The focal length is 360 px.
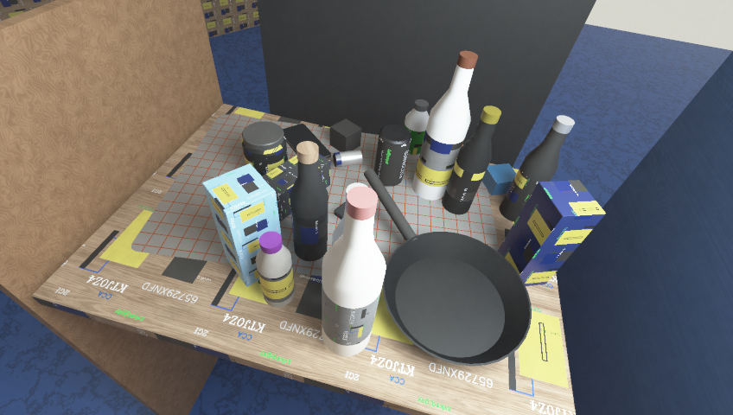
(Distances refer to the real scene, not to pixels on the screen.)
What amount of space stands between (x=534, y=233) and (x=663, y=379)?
0.337 m

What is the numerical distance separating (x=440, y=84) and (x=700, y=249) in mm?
717

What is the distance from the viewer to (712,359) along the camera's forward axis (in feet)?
1.734

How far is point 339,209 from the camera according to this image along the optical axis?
721 millimetres

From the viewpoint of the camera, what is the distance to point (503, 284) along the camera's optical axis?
2.078 ft

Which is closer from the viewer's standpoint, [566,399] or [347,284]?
[347,284]

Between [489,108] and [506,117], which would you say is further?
[506,117]

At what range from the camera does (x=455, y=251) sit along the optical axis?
26.56 inches

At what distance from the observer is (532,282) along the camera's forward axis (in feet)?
2.124

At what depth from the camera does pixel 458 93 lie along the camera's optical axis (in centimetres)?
62.5

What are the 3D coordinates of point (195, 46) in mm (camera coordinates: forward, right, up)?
(814, -382, 361)

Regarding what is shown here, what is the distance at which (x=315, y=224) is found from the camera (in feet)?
1.903

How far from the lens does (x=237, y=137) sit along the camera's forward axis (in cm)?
87.1

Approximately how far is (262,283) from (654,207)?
0.764 m

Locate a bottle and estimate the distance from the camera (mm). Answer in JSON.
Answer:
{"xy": [309, 206], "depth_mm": 548}

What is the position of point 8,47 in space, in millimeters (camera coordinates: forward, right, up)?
(463, -456, 203)

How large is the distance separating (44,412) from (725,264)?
181.3 cm
